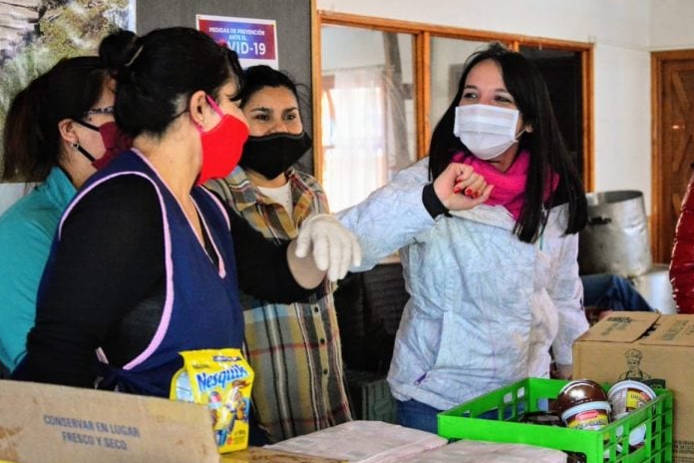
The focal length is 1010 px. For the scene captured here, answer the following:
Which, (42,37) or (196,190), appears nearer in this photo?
(196,190)

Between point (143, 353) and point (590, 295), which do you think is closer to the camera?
point (143, 353)

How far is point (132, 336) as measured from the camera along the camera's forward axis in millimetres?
1467

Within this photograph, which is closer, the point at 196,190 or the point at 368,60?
the point at 196,190

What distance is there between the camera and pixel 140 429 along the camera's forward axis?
44.7 inches

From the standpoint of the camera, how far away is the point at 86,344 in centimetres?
139

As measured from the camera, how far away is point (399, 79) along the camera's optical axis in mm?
5363

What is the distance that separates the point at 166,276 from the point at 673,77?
26.6ft

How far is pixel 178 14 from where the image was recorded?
10.3 feet

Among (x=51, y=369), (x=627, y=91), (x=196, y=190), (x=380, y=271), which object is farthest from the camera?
(x=627, y=91)

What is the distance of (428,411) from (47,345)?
1.07 meters

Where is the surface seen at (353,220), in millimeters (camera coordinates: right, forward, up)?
(13, 2074, 24)

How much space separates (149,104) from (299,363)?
41.7 inches

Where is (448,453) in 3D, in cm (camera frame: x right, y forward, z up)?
(15, 150, -33)

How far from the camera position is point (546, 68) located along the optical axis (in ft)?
24.1

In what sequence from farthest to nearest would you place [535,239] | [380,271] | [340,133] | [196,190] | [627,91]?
[627,91]
[340,133]
[380,271]
[535,239]
[196,190]

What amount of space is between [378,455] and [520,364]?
0.92 metres

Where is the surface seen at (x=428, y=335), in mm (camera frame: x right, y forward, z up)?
(181, 2251, -232)

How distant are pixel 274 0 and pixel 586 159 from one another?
476 centimetres

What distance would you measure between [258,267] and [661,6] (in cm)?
779

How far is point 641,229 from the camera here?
6.55 metres

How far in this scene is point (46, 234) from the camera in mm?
1829

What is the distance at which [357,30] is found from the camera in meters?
4.98
